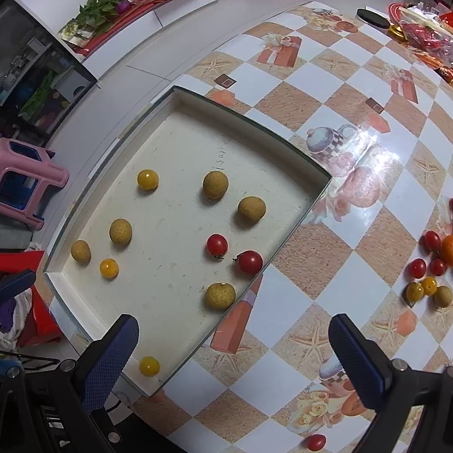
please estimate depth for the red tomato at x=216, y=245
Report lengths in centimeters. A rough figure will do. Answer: Roughly 21 centimeters.
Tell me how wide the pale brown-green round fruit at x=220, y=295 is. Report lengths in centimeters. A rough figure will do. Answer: Looks like 3 centimeters.
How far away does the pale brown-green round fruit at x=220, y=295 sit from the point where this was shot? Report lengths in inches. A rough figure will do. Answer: It's roughly 8 inches from the lens.
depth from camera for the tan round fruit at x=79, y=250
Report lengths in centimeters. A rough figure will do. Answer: I'd say 22 centimeters.
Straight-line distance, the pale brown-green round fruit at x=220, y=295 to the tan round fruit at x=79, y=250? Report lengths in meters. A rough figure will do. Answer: Close to 0.18 meters.
